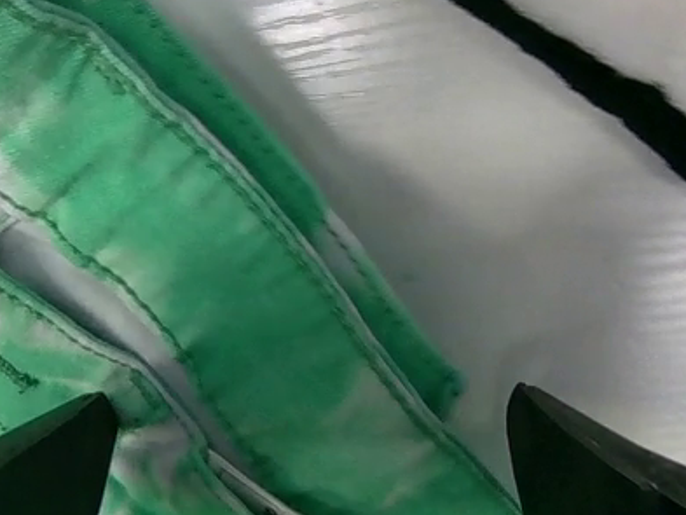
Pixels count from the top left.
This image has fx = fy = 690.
Q1. From the camera, how far is pixel (215, 461)? A rough figure will do.
A1. About 14 cm

Q2. distance camera pixel (576, 245)
A rough figure will do.
A2. About 14 cm

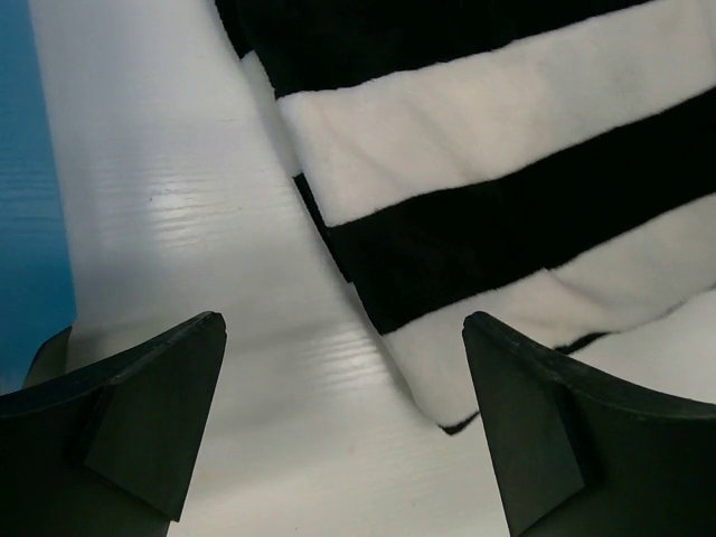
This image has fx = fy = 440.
Q3. From the camera, how far is pixel (547, 401)? A rough figure will do.
A3. About 9 cm

Q4. distance camera pixel (387, 350)
A rough figure will do.
A4. About 24 cm

